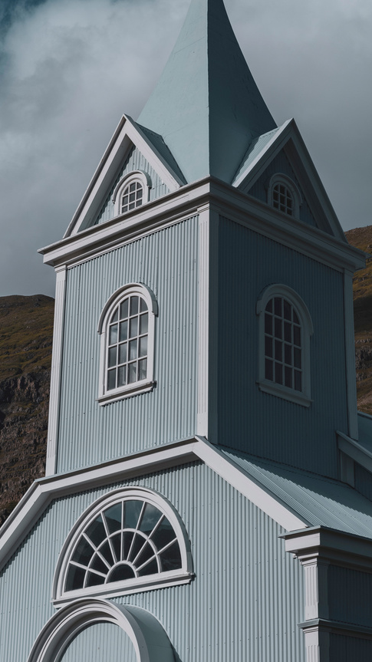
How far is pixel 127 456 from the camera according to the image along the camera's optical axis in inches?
767

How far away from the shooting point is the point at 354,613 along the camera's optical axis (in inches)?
644

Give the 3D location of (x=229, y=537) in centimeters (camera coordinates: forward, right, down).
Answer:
(1753, 74, 348)

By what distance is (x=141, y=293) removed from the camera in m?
21.1

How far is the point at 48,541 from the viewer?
20595 millimetres

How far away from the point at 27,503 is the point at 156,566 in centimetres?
361

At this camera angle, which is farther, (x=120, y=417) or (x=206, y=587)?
(x=120, y=417)

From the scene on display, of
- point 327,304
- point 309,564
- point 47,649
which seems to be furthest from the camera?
point 327,304

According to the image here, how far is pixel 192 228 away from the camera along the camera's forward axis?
20.5m

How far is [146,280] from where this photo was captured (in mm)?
21144

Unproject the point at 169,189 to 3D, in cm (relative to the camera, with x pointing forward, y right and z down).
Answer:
(2123, -34, -294)

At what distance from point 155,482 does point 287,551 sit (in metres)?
3.73

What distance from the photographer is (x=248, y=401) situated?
1973cm

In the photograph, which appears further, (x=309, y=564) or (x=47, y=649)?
(x=47, y=649)

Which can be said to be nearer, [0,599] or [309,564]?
[309,564]

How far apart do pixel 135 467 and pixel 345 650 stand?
5350 mm

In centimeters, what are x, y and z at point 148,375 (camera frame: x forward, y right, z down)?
(2033, -74, 87)

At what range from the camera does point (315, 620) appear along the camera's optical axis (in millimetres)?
15559

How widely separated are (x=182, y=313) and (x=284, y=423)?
9.67 ft

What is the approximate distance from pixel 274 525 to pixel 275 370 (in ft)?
14.5

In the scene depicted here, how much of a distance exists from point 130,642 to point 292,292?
306 inches

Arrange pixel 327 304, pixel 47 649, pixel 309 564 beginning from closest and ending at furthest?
pixel 309 564
pixel 47 649
pixel 327 304

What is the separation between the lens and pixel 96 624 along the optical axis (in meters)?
18.5
